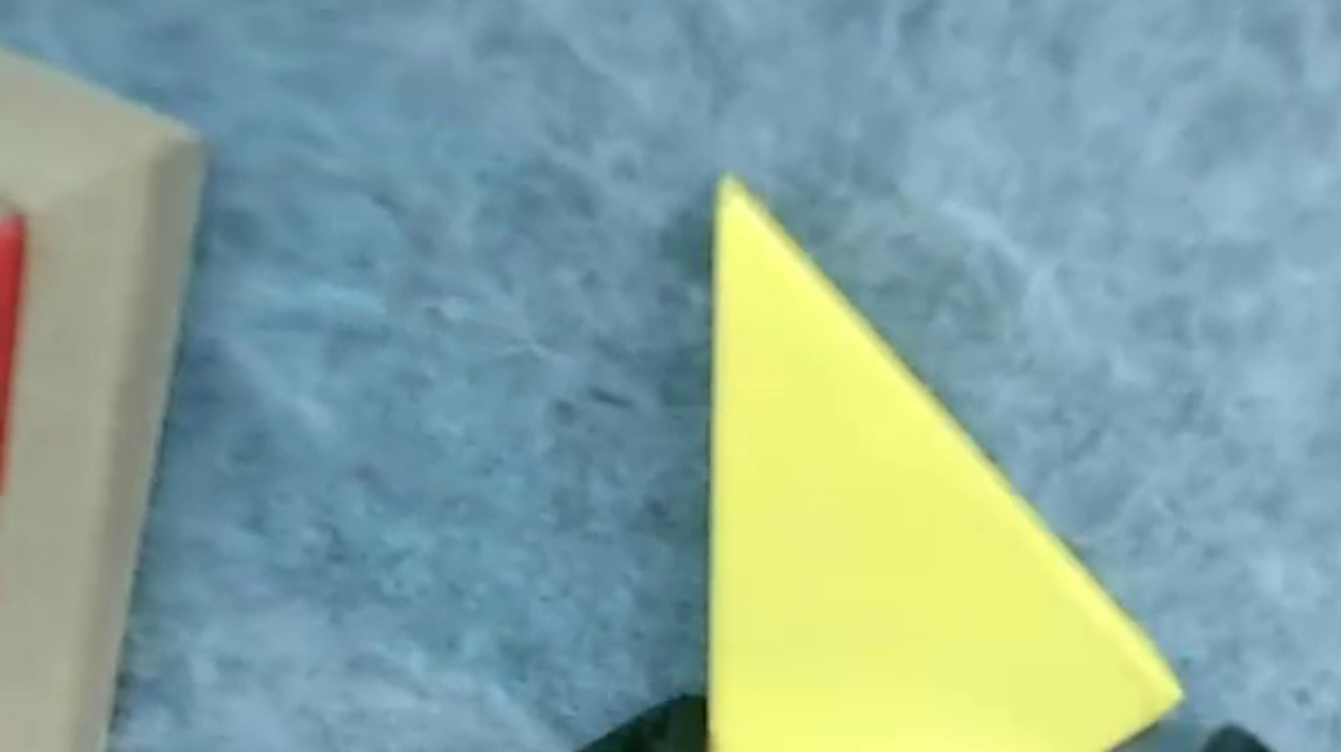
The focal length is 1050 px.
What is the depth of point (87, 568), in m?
0.106
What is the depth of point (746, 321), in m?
0.093
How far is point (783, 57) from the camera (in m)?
0.091
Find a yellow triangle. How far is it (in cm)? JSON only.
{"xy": [921, 662], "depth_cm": 10.4}
